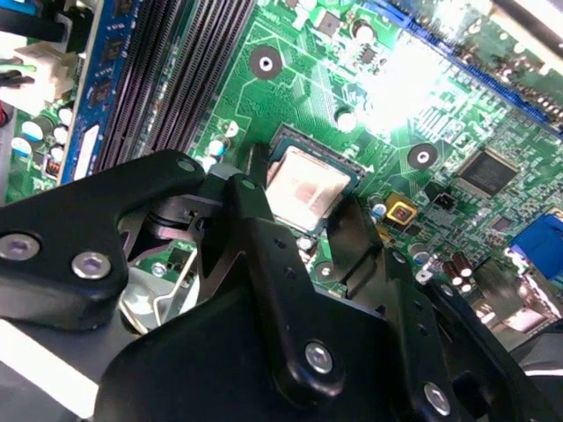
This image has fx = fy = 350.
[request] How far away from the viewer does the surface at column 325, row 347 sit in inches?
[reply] About 2.6 in from the camera.
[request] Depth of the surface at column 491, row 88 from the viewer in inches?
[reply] Maybe 4.9 in.
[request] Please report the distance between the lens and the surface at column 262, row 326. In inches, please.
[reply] The depth is 2.7 in.
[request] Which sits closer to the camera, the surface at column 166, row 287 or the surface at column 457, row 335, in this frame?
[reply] That would be the surface at column 457, row 335.
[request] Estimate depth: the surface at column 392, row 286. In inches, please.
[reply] Depth: 3.9 in.
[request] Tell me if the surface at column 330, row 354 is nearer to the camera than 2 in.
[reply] no
